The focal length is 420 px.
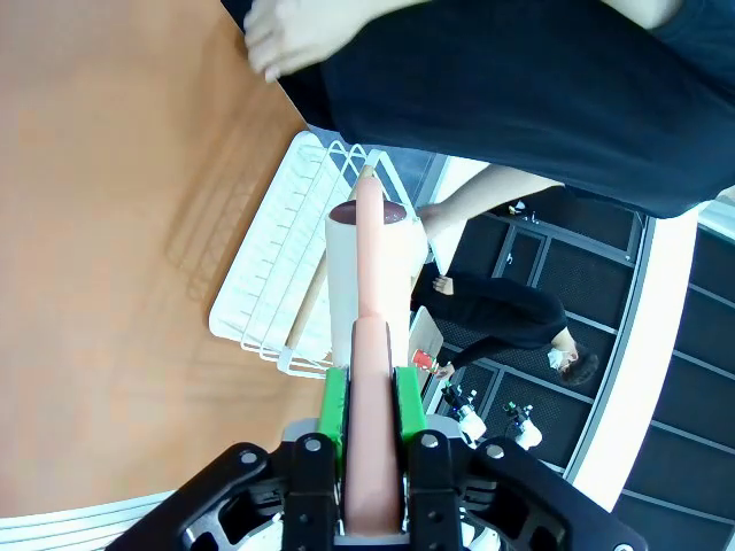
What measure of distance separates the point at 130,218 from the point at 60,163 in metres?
0.101

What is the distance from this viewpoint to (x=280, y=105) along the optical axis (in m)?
0.508

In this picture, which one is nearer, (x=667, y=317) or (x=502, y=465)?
(x=502, y=465)

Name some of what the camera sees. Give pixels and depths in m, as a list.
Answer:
- table [103,230]: 0.337 m

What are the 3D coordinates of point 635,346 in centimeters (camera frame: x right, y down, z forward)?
(290.3, 69.4, 381.9)

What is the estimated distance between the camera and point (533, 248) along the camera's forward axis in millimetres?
4584

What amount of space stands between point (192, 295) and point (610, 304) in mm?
4702

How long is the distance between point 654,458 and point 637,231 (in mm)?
2697

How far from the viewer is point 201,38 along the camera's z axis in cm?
35.1

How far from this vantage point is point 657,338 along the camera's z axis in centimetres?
374.1

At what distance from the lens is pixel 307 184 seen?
0.623m

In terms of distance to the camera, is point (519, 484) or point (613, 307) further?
point (613, 307)

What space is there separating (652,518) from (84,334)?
5708 mm

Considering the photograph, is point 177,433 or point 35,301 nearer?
point 35,301

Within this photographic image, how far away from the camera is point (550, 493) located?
0.282ft

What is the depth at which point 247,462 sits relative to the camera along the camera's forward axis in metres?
0.098

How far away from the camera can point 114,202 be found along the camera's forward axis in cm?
33.8

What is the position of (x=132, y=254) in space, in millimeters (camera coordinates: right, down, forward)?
(-239, -28, 379)
